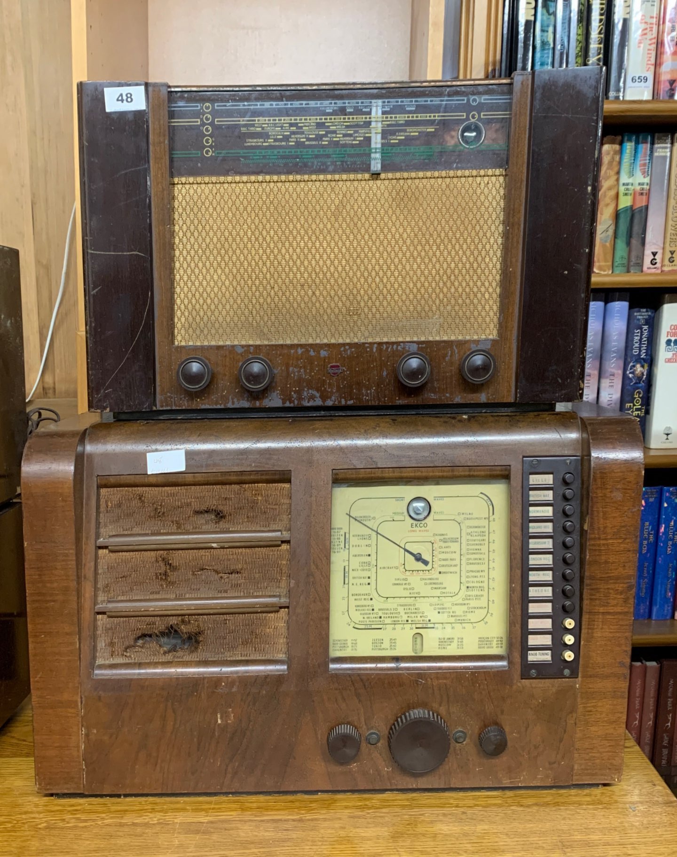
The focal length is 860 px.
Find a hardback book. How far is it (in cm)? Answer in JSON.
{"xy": [657, 203], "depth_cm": 124.6}
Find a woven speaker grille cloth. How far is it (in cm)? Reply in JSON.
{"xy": [336, 257], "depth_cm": 85.9}
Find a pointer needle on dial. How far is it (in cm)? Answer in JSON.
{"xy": [391, 541], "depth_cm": 85.7}
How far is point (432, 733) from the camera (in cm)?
82.3
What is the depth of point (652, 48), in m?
1.197
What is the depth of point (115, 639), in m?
0.837
